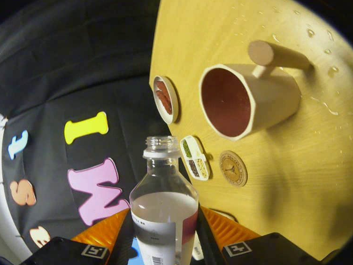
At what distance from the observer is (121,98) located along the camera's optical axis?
903 millimetres

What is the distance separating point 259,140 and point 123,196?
2.118 feet

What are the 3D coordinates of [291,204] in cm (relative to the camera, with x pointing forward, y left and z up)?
(16.4, -18.5, -12.1)

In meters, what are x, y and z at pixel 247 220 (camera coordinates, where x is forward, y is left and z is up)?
(0.285, -0.178, -0.235)

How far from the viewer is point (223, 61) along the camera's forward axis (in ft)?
0.86

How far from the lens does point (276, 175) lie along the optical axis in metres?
0.20

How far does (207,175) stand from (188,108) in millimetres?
249

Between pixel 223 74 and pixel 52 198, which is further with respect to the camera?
pixel 52 198

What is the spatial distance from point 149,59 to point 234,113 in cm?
97.1

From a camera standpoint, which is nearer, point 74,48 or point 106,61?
point 74,48

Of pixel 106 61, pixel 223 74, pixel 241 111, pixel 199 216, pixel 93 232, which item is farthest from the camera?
pixel 106 61

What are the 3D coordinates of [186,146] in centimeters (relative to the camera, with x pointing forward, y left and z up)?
(54.6, -3.6, -5.4)

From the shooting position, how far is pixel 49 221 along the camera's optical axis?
48.8cm

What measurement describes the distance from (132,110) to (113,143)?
0.838 feet

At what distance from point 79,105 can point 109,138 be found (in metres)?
0.39

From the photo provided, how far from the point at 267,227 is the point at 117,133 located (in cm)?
78.9

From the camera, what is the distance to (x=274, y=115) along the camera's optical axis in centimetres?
11.3

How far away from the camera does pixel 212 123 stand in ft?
0.54

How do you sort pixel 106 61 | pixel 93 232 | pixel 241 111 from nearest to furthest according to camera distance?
pixel 93 232 → pixel 241 111 → pixel 106 61

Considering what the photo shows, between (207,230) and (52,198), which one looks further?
(52,198)

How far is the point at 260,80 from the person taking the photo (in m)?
0.10

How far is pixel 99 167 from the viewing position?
0.68 meters

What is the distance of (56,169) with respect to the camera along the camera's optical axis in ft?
2.12
